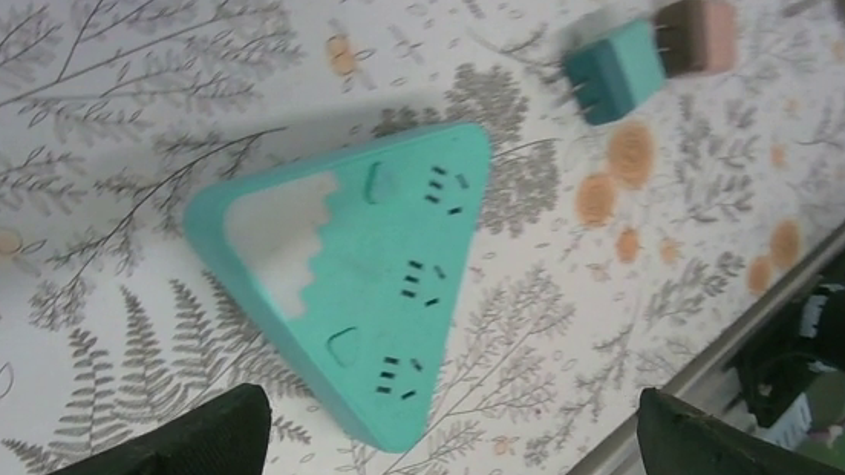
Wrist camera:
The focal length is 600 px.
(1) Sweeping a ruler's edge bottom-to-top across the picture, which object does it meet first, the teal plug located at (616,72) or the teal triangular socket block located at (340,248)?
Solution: the teal triangular socket block
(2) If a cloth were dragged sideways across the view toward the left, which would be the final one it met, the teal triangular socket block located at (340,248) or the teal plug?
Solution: the teal triangular socket block
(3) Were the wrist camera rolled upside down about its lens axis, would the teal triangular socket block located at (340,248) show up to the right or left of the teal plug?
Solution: right
